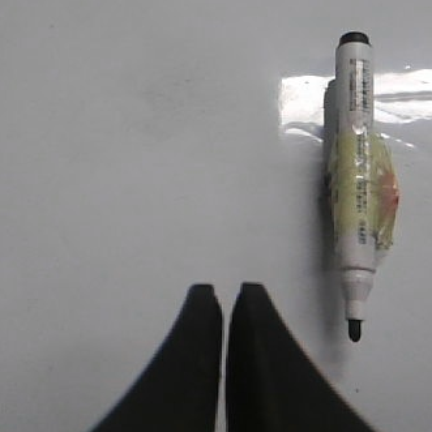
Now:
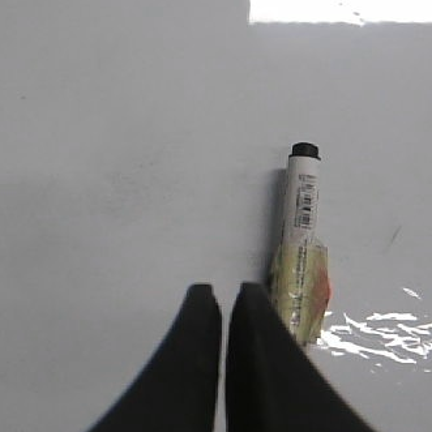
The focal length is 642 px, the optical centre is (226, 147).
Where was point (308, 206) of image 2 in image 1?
[363, 90]
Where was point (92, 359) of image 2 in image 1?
[129, 284]
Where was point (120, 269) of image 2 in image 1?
[158, 187]
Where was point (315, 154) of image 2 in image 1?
[365, 41]
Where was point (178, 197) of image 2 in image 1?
[218, 111]
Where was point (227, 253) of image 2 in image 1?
[277, 165]
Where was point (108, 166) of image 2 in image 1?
[142, 85]
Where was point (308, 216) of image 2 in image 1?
[364, 99]
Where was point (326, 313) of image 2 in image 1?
[396, 223]
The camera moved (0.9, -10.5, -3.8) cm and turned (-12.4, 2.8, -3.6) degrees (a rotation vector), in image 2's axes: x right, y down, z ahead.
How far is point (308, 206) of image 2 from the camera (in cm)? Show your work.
In image 1: (363, 90)
Lens distortion: small
Corrected for the turn = (363, 90) rotated by (12.4, -2.8, 3.6) degrees = (343, -46)
Parallax in y = -46 - 206 = -252 px
Pixels from centre = -46 - 147 = -193 px
Depth = (focal length · move down - pixels from centre · move ahead) / parallax = (642 · (-10.5) - (-193) · (-3.8)) / (-252) = (-6741 - 733.4) / (-252) = -7474.4 / (-252) = 29.7 cm
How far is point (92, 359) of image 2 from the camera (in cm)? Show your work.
In image 1: (129, 284)
Lens distortion: small
Corrected for the turn = (129, 284) rotated by (12.4, -2.8, 3.6) degrees = (95, 136)
Parallax in y = 136 - 359 = -223 px
Pixels from centre = 136 - 147 = -11 px
Depth = (focal length · move down - pixels from centre · move ahead) / parallax = (642 · (-10.5) - (-11) · (-3.8)) / (-223) = (-6741 - 41.8) / (-223) = -6782.8 / (-223) = 30.4 cm
